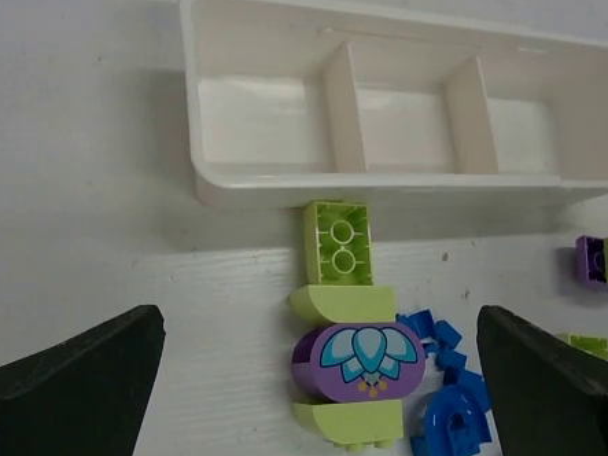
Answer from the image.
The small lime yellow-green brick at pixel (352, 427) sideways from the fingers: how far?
0.008 m right
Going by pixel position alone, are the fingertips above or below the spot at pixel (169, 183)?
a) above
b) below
b
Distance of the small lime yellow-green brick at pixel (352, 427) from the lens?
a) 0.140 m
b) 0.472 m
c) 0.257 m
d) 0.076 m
c
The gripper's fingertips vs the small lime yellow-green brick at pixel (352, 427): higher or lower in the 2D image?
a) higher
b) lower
a
